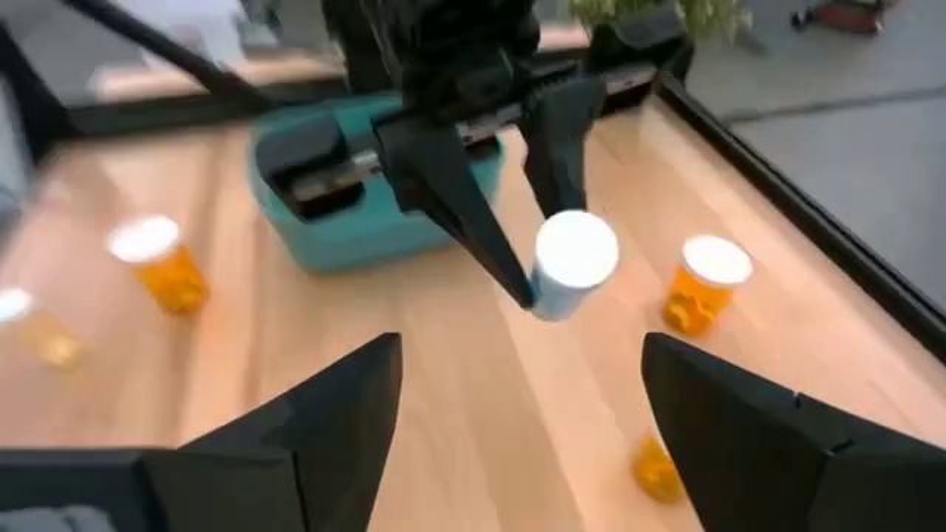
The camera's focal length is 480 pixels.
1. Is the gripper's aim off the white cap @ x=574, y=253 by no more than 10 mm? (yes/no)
no
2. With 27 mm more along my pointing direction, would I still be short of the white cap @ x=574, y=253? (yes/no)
yes
